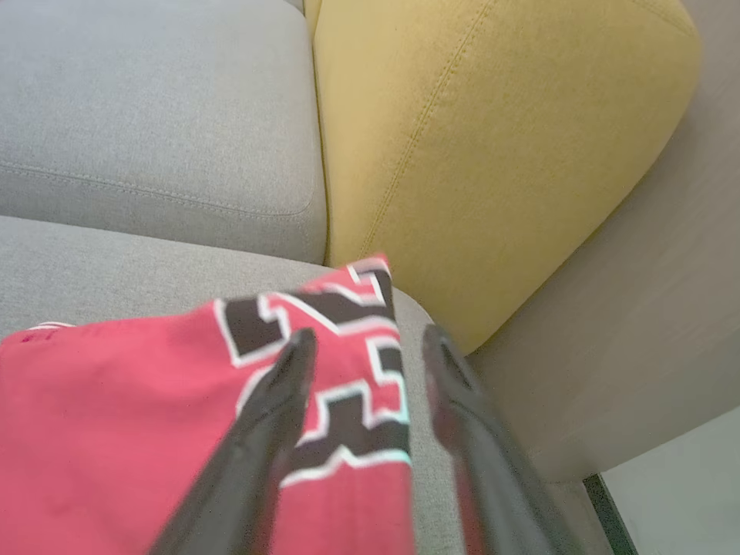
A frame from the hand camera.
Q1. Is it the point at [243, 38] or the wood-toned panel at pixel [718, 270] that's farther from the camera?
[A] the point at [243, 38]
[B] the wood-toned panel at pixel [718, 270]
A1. [A] the point at [243, 38]

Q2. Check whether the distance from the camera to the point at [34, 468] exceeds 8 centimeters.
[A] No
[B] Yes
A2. [B] Yes

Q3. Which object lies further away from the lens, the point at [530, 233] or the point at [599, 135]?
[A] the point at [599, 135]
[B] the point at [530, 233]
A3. [B] the point at [530, 233]

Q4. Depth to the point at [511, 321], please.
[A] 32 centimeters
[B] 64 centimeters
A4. [B] 64 centimeters

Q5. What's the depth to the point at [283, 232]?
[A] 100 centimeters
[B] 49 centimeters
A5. [B] 49 centimeters

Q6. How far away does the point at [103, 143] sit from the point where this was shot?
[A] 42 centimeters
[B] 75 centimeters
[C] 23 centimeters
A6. [A] 42 centimeters

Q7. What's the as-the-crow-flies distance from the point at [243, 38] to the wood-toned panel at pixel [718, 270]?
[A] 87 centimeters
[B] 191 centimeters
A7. [A] 87 centimeters

